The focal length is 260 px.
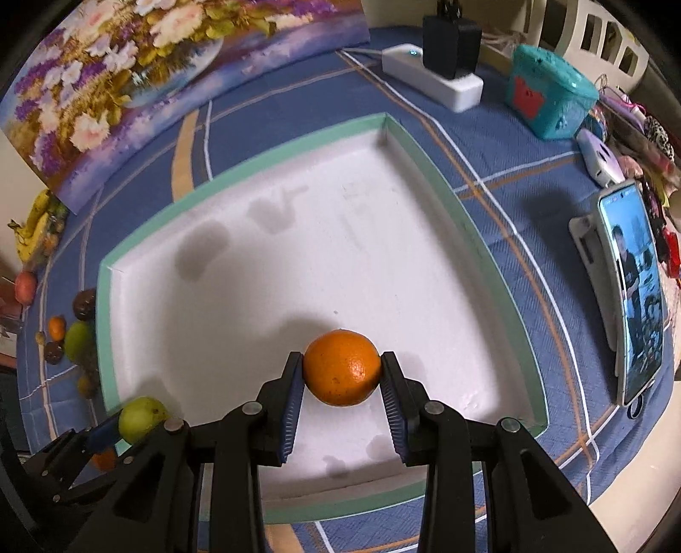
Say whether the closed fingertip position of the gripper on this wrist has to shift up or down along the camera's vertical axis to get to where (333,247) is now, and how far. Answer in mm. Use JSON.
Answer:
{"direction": "up", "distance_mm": 65}

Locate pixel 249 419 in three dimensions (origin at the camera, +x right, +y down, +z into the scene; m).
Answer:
(-0.028, 0.039, 0.070)

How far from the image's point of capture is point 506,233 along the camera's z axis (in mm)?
151

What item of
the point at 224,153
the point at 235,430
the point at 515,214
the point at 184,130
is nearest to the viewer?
the point at 235,430

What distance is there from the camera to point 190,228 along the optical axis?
0.632 feet

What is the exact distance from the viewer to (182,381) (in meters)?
0.159

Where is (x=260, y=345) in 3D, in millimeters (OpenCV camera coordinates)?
(-50, 34, 157)

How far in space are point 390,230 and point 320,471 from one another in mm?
158

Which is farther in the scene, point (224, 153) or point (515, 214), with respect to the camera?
point (224, 153)

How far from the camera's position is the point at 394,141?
0.168 m

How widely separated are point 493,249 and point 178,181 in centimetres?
28.7

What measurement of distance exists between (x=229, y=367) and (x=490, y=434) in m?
0.152

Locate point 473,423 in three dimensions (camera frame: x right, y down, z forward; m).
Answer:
(0.045, 0.044, 0.071)

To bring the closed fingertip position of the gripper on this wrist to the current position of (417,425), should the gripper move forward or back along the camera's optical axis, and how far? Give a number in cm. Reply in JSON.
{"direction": "back", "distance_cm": 5.9}

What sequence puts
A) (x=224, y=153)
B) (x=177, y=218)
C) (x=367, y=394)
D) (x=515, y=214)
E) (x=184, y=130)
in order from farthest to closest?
1. (x=184, y=130)
2. (x=224, y=153)
3. (x=177, y=218)
4. (x=515, y=214)
5. (x=367, y=394)

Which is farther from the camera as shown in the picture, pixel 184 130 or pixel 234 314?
pixel 184 130

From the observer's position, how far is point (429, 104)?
196 millimetres

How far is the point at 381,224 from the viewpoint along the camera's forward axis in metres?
0.165

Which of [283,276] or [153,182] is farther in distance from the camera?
[153,182]

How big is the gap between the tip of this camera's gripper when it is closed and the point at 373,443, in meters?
0.054

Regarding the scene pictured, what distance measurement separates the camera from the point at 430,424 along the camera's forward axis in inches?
2.76

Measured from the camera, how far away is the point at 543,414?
3.76 inches

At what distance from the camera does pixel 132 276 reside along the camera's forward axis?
0.194 meters

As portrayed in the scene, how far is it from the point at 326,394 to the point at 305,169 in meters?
0.163

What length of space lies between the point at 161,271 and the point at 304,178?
145 mm

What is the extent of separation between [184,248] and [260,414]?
0.568ft

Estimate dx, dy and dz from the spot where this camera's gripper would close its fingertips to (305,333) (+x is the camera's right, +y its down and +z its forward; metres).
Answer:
(-0.021, -0.012, 0.025)
